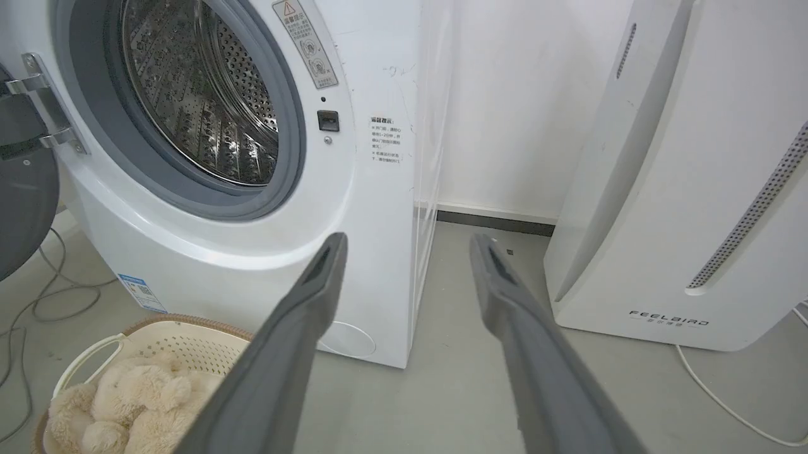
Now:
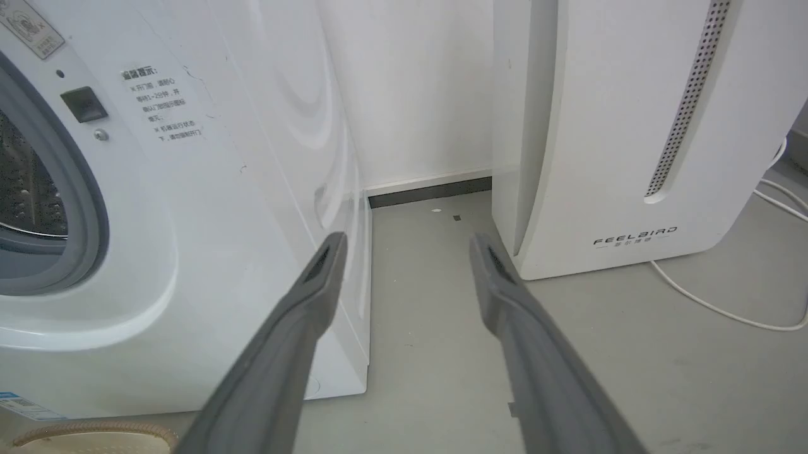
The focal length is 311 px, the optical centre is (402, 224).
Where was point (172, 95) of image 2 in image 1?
[394, 137]
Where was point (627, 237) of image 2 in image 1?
[661, 317]
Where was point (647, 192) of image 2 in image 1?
[690, 284]
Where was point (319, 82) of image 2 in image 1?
[442, 116]
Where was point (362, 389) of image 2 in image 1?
[403, 366]
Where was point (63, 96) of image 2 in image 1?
[318, 112]
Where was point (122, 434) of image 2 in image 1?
[229, 336]
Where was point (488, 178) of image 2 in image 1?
[551, 226]
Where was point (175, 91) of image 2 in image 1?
[397, 136]
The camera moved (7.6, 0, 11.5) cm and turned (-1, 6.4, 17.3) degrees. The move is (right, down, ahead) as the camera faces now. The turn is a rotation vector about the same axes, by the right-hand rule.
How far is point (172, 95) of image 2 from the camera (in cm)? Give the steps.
In image 1: (394, 137)
Lens distortion: small
Corrected for the turn = (394, 137) rotated by (1, -6.4, -17.3) degrees = (332, 142)
Parallax in x = 332 - 172 = 160 px
Pixels from centre = 332 - 402 = -70 px
Depth = (focal length * move right - pixels from centre * move ahead) / parallax = (311 * 7.6 - (-70) * 11.5) / 160 = (2363.6 - (-805)) / 160 = 3168.6 / 160 = 19.8 cm
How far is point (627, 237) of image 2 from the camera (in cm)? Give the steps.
In image 1: (661, 317)
Lens distortion: small
Corrected for the turn = (661, 317) rotated by (1, -6.4, -17.3) degrees = (620, 235)
Parallax in x = 620 - 627 = -7 px, too small to triangulate
Depth ~ 52.8 cm
